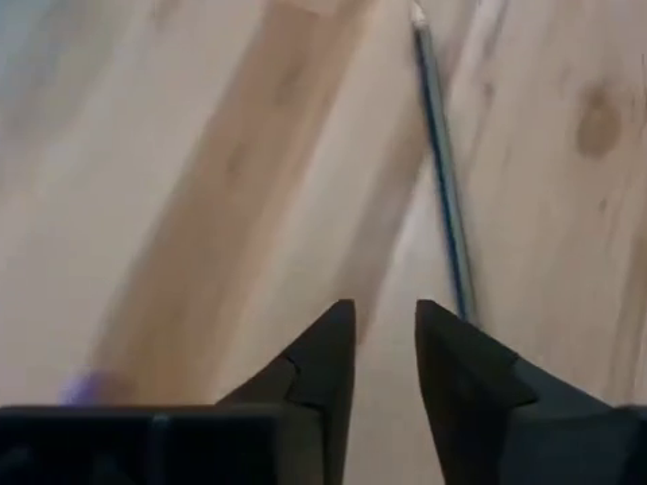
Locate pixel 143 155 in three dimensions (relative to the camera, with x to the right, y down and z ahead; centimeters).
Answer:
(-7.1, -3.5, 17.8)

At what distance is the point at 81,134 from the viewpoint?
18.1 cm

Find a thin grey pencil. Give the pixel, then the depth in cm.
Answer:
(442, 189), 17.2 cm

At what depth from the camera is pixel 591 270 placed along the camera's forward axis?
163 millimetres

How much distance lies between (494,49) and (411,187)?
7.8 centimetres

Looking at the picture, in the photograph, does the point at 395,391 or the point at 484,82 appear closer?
the point at 395,391

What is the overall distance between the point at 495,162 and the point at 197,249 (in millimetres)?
123

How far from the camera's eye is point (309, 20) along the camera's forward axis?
0.194 metres

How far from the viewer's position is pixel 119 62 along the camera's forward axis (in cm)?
18.9

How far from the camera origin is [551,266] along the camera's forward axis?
0.164 m

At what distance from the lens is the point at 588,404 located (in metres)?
0.057

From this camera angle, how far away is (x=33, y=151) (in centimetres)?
17.9

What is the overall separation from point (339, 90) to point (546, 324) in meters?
0.125

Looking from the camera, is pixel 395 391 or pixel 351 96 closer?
pixel 395 391

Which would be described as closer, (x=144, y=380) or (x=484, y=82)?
(x=144, y=380)

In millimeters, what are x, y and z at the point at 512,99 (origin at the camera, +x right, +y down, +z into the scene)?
(82, -62, 183)

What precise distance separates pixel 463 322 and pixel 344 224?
0.287ft

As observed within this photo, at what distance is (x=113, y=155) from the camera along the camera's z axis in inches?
7.03
